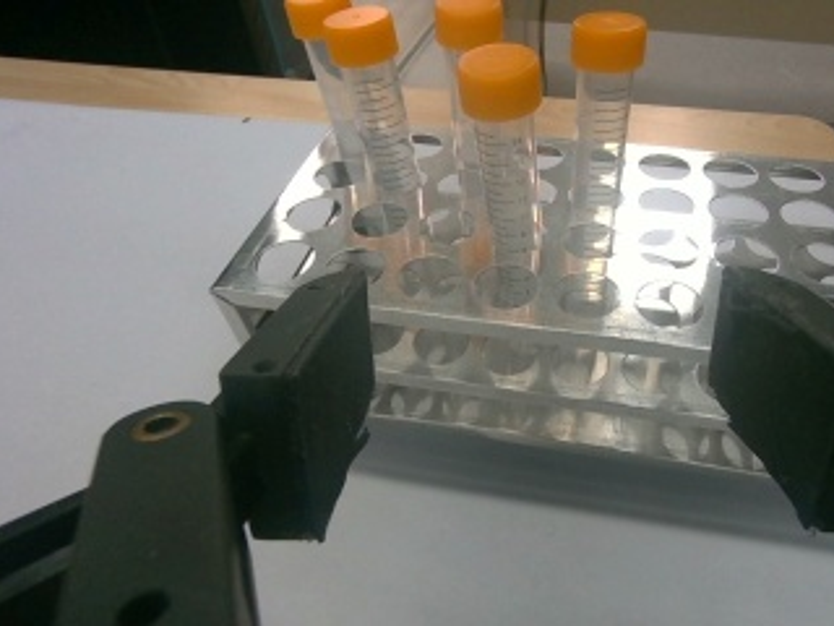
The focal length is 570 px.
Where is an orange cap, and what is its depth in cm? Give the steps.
Location: (608, 32)
Edge pixels: (572, 41), (645, 41)
Span in the image = 645 - 572 = 73 px
Real span ≈ 2.0 cm
Distance = focal length · real span / span in the image = 570 · 2.0 / 73 = 15.6 cm
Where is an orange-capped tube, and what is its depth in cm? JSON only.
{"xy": [358, 29], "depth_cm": 15.8}
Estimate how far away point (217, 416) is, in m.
0.071
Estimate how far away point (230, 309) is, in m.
0.173
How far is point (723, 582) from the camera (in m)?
0.177
